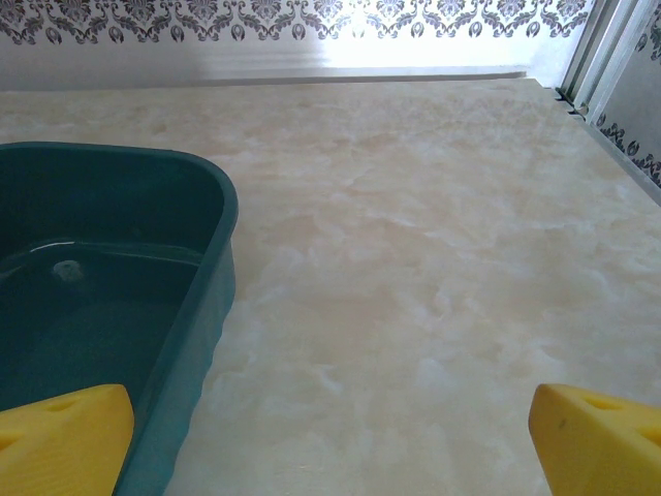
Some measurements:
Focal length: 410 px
please estimate depth for the surface at (557, 478)
Measure in cm. Answer: 8.5 cm
Which one is closer up, the surface at (467, 469) or the surface at (426, 365)? Answer: the surface at (467, 469)
Next, the distance between the surface at (144, 369) and the surface at (26, 470). Measure in cm. Answer: 13.1 cm
